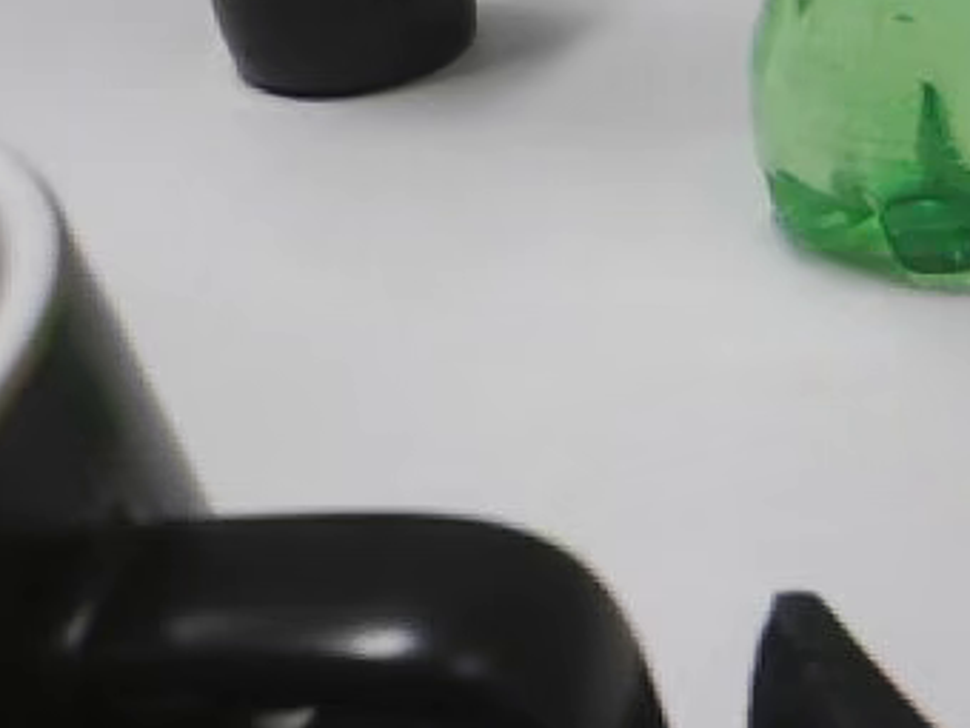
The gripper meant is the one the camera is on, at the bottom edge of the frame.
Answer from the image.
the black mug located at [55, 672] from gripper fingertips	5.1 cm.
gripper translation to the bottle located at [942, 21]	Right 5.0 cm; up 4.3 cm; forward 10.6 cm.
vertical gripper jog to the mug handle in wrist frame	Up 2.9 cm.
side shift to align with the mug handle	Left 1.1 cm.
